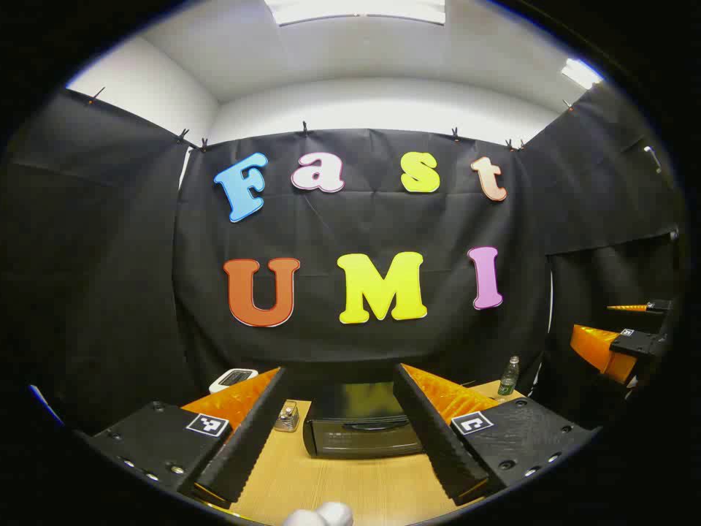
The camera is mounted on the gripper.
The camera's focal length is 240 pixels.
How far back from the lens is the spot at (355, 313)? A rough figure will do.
81 cm
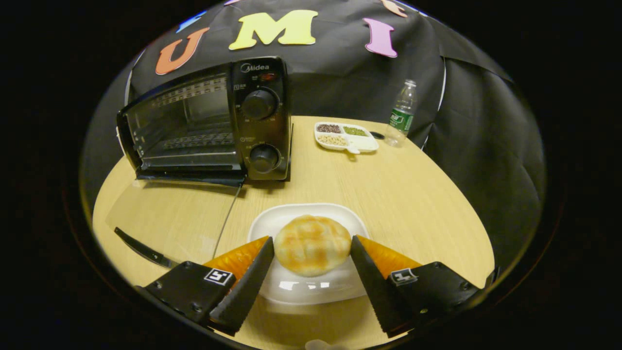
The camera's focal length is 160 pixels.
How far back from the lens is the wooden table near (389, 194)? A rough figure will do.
27 cm
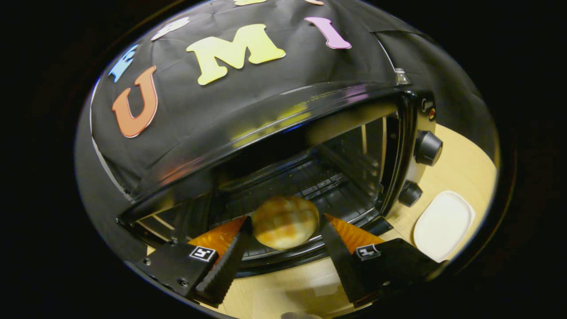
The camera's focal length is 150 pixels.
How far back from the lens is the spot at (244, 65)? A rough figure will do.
37 cm
